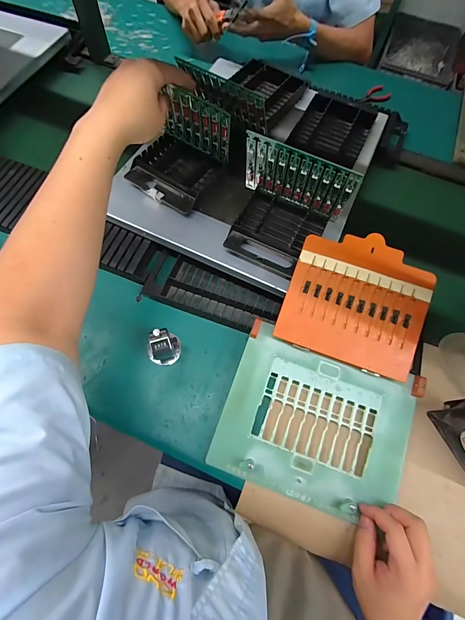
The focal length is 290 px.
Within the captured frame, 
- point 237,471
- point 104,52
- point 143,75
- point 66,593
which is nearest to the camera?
point 66,593

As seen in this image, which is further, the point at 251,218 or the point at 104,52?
the point at 104,52

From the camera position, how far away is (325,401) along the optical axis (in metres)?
0.438

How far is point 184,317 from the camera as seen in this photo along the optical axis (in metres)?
0.493

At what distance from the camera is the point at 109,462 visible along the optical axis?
107.7 centimetres

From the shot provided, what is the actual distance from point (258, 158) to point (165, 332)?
0.293m

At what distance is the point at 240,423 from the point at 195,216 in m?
0.349

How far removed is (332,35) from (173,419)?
1.028 meters

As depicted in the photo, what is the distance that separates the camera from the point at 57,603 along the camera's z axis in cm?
14.4

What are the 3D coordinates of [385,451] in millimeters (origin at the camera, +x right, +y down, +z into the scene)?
(216, 199, 409)

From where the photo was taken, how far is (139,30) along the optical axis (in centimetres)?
81.9

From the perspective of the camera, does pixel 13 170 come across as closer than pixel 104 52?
Yes

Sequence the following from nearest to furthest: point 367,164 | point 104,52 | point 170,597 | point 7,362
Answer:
point 170,597
point 7,362
point 367,164
point 104,52

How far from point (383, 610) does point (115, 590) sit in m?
0.334

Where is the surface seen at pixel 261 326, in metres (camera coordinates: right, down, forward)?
(0.044, 0.026, 0.445)

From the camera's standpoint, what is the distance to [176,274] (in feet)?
1.688

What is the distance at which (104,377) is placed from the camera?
0.454 metres

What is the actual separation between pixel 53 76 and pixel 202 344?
0.780 m

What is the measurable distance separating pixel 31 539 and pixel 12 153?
74.8 centimetres

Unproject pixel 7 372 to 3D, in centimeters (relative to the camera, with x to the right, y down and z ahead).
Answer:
(-17.2, 4.8, 22.2)

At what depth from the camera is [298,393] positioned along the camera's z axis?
432mm

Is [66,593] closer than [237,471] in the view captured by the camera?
Yes

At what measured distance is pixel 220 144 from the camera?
481 mm
